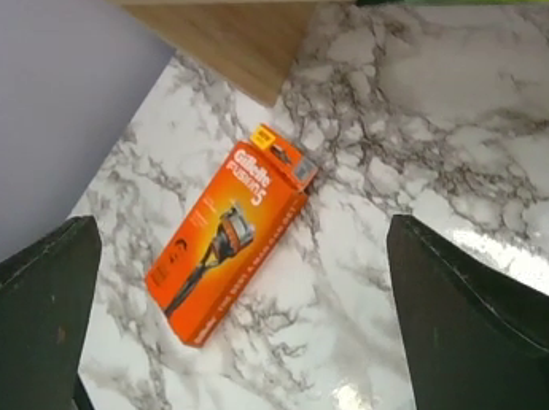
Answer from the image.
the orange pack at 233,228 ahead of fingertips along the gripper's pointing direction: 0.238 m
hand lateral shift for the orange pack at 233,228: 0.023 m to the left
